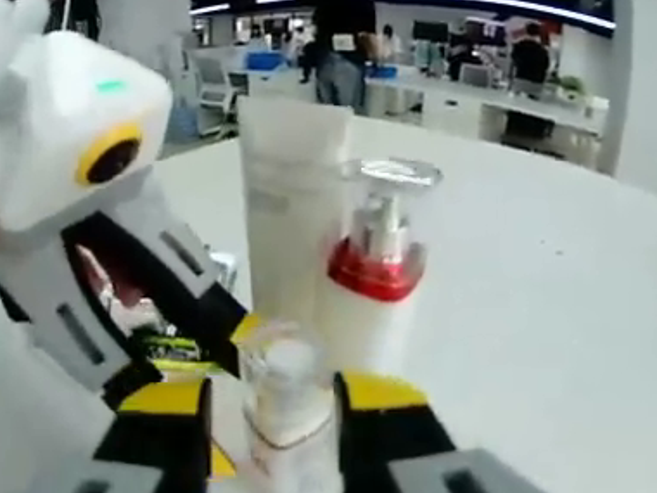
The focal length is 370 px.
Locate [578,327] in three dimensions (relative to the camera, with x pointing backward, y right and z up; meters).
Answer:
(-0.290, 0.249, -0.084)

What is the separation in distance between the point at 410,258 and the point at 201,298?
0.302 feet

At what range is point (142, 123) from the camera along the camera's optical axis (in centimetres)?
9.6

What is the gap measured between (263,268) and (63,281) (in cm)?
9.8

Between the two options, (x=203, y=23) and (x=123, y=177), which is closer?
(x=123, y=177)

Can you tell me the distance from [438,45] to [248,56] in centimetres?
326.0

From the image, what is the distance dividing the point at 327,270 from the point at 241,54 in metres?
3.25

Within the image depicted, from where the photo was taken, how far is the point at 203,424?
0.263ft

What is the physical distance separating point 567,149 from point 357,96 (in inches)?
74.15

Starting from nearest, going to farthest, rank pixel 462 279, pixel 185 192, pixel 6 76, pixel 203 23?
pixel 6 76
pixel 462 279
pixel 185 192
pixel 203 23

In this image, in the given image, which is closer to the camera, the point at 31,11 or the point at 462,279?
the point at 31,11

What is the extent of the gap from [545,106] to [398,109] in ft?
7.75

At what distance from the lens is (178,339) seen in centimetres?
26.2

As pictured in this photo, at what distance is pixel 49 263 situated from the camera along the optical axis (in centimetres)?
10.5

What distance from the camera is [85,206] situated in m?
0.11

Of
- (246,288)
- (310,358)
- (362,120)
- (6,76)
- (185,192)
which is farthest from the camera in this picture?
(362,120)

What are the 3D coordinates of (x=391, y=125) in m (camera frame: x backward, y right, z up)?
(-1.012, 0.192, 0.349)

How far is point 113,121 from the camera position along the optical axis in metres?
0.09

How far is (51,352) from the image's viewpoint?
0.10 m

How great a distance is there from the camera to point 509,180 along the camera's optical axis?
649mm

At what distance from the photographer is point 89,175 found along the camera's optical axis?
9.3cm

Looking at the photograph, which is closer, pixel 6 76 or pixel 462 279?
pixel 6 76

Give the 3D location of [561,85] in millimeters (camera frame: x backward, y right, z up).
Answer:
(-3655, 3114, 1942)
